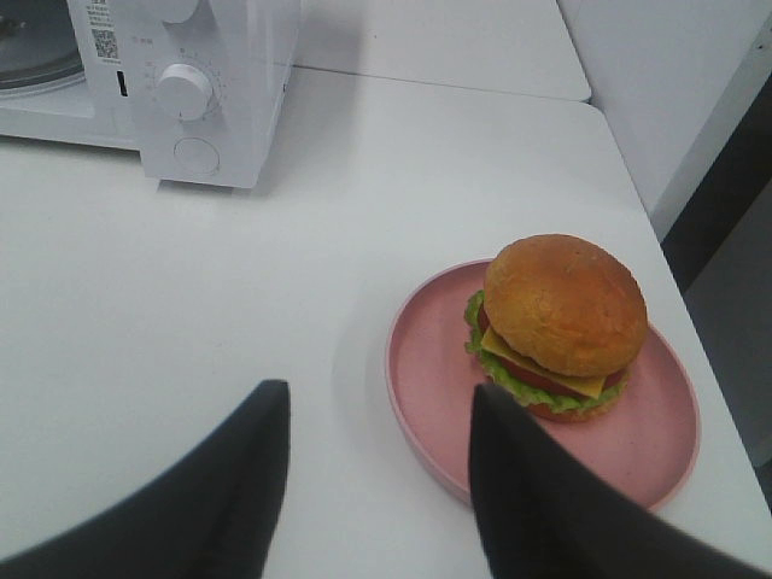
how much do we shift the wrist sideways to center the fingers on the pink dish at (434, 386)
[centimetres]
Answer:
Best guess: 3.6 centimetres right.
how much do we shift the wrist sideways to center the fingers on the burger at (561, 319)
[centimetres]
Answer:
Best guess: 10.5 centimetres right.
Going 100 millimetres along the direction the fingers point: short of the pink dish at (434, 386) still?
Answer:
yes
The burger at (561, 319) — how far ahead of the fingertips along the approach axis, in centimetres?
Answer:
21.0 centimetres ahead.
